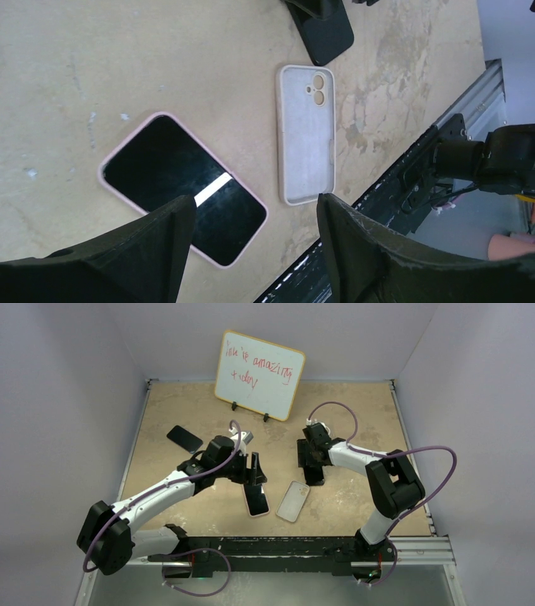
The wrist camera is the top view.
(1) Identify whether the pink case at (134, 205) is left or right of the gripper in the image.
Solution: Left
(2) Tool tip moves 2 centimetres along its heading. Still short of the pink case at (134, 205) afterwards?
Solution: Yes
